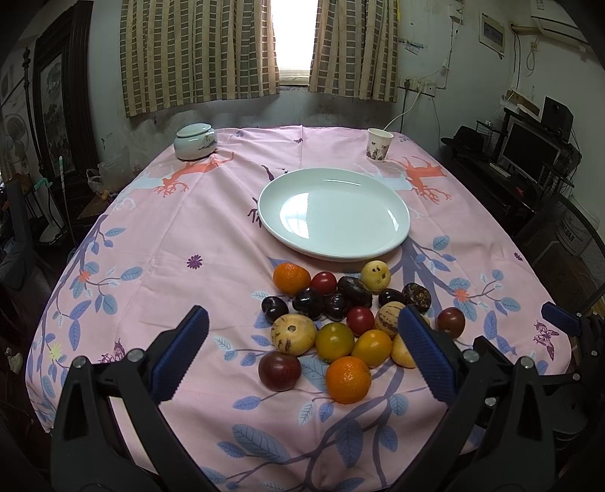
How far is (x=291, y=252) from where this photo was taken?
13.20 inches

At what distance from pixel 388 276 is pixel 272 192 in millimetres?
247

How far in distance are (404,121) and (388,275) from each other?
1.257 meters

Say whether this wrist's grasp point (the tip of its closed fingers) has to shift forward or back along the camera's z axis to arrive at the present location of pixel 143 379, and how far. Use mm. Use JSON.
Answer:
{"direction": "back", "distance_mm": 76}

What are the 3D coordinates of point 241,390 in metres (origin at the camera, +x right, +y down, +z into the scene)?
(-0.060, 0.148, 0.188)

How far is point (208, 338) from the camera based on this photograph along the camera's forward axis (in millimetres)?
230

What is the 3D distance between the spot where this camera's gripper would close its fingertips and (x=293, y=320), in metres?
0.106

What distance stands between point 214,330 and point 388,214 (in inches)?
13.33

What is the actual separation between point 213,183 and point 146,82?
1.044m

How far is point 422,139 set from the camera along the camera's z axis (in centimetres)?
122.8

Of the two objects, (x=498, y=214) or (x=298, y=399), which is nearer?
(x=298, y=399)

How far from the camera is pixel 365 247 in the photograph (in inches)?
13.47

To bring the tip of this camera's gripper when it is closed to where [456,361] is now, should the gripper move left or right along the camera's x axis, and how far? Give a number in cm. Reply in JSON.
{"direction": "right", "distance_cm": 5.5}

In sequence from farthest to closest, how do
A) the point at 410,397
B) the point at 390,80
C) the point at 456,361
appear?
the point at 390,80, the point at 410,397, the point at 456,361

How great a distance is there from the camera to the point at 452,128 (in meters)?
1.165

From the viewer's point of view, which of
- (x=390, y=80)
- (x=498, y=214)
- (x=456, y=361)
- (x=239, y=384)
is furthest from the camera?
(x=390, y=80)

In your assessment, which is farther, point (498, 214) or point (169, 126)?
point (169, 126)

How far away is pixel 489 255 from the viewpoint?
330 mm

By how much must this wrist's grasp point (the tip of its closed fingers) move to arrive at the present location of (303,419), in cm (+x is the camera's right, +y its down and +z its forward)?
(0.1, 12.5, 3.3)

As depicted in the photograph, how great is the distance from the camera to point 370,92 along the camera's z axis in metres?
0.962

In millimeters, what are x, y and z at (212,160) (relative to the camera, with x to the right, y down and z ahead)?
(-243, -214, 568)

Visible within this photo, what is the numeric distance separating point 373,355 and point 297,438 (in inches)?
4.27

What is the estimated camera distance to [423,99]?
1.073 meters

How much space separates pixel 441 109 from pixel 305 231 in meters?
1.393

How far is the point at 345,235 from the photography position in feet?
1.189

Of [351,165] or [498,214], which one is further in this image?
[498,214]

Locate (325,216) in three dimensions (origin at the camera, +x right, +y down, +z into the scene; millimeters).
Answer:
(39, -41, 396)
